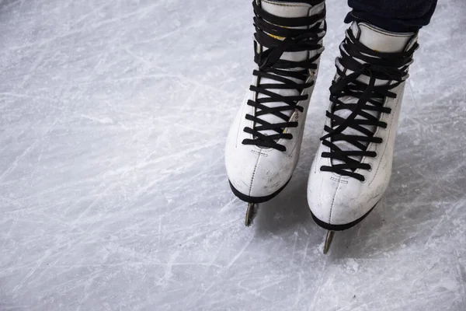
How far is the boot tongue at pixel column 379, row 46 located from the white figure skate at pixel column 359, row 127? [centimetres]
Measured point to point, the boot tongue at pixel column 379, row 46 and the white figure skate at pixel column 359, row 127 are 9.8 centimetres apart.
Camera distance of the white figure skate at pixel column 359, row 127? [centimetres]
The white figure skate at pixel column 359, row 127 has a depth from the camera of 92.3 centimetres.
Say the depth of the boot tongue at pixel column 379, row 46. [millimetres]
The camera is separated from the boot tongue at pixel column 379, row 46 by 879 millimetres.
